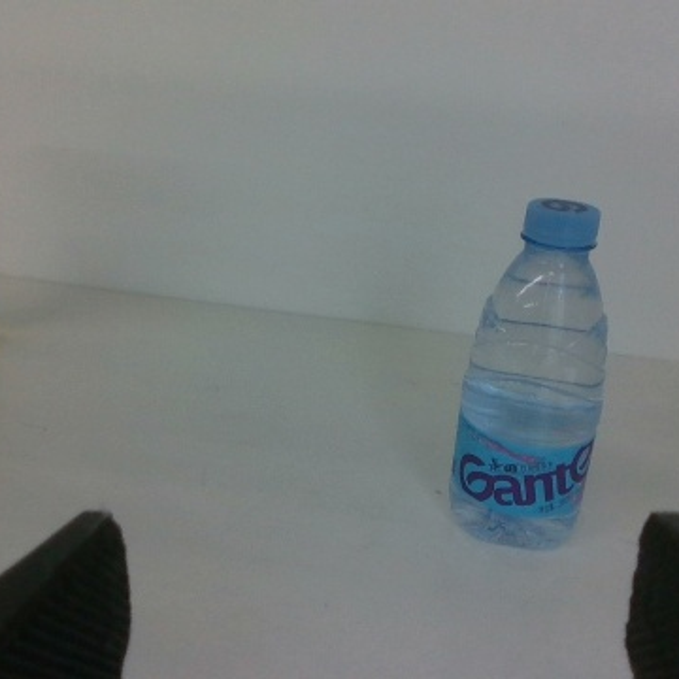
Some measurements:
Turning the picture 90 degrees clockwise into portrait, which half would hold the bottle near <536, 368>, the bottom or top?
bottom
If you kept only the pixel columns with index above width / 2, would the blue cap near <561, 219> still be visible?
yes
